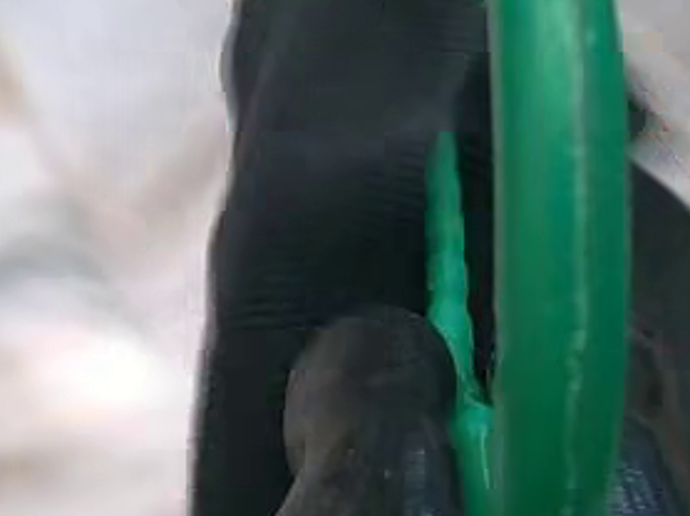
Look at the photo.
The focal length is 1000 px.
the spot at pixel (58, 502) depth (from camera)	34 in.
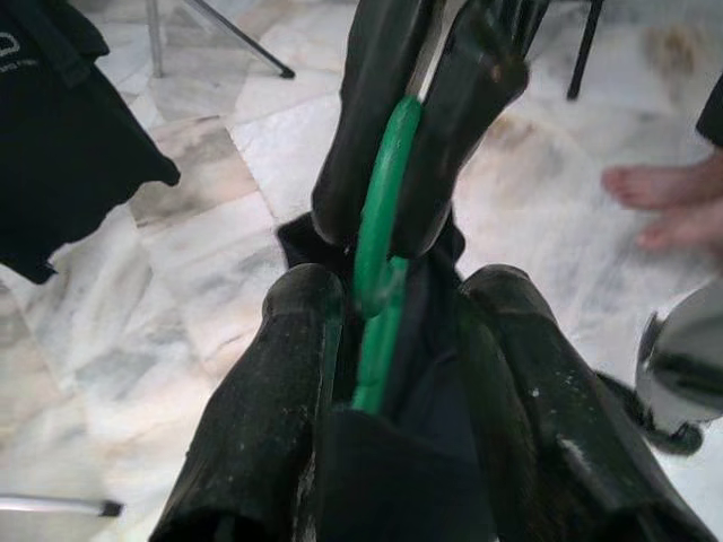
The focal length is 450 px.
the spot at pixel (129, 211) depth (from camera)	42 in.
